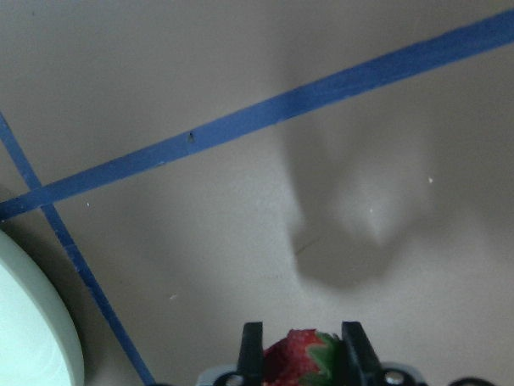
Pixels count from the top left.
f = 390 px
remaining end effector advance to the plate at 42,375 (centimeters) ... 9.0
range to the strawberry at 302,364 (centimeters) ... 13.7
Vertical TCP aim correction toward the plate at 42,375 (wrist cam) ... down
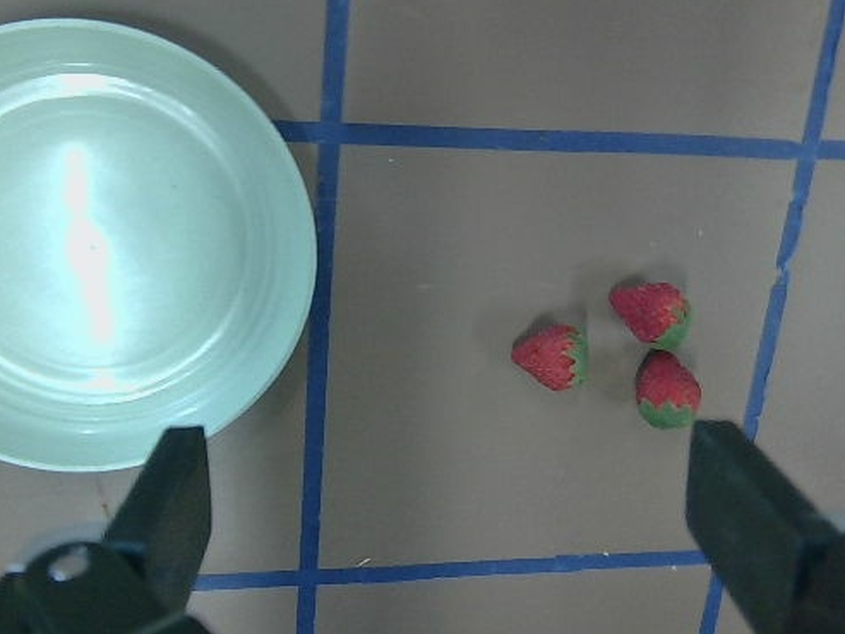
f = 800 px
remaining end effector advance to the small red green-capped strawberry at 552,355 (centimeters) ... 22.0
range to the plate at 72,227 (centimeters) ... 35.5
